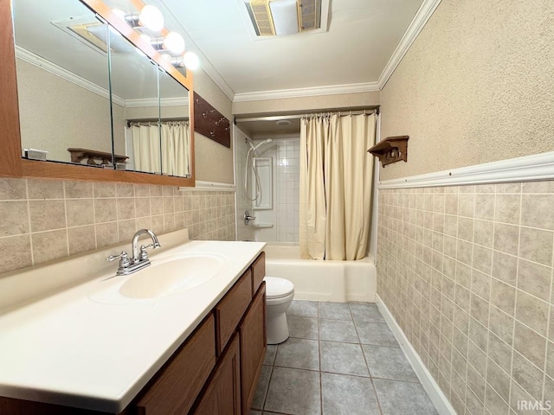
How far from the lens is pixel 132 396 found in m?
0.35

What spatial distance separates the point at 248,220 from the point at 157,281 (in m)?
2.05

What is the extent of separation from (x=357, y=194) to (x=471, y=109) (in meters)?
1.43

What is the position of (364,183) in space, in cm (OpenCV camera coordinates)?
(92, -25, 232)

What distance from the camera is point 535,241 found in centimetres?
67

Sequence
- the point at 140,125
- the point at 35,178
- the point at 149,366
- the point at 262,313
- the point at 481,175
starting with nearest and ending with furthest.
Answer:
the point at 149,366 → the point at 35,178 → the point at 481,175 → the point at 140,125 → the point at 262,313

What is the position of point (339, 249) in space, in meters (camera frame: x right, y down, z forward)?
(0.68, 0.46, 2.40)

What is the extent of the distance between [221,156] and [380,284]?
6.32 ft

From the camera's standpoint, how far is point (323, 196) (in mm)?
2428

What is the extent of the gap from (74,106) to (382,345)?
216 cm

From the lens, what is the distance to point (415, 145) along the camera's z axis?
1439 mm

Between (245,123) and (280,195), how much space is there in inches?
46.1

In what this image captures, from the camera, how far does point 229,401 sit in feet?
2.53

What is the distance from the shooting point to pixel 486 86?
2.79 ft

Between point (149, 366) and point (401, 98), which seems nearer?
point (149, 366)

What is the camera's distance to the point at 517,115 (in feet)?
2.39

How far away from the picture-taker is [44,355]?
0.42m

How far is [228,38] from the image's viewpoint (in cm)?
152

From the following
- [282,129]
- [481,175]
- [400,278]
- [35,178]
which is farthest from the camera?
[282,129]

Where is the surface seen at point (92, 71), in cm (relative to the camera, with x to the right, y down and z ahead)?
(-70, -52, 84)

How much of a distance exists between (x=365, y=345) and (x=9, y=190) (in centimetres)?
200

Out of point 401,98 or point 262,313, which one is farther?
point 401,98
